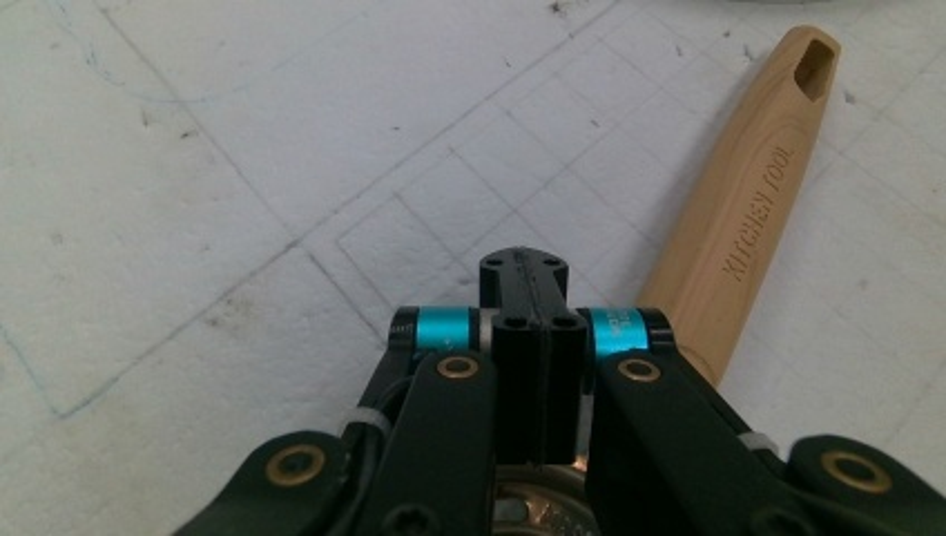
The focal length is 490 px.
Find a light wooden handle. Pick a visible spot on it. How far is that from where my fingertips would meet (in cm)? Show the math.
Where the fingertips would meet: at (514, 300), depth ≈ 11.4 cm
Light wooden handle: at (708, 273), depth ≈ 9.5 cm
Forward = object depth - fingertip depth = 9.5 - 11.4 = -1.9 cm
Right of the fingertips ≈ 3.7 cm
Down from the fingertips ≈ -0.6 cm
Straight-line distance = √(forward² + right² + down²) = √((-1.9)² + 3.7² + (-0.6)²) = 4.2 cm
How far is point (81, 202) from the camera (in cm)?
12.6
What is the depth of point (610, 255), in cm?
12.1
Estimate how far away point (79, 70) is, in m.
0.142
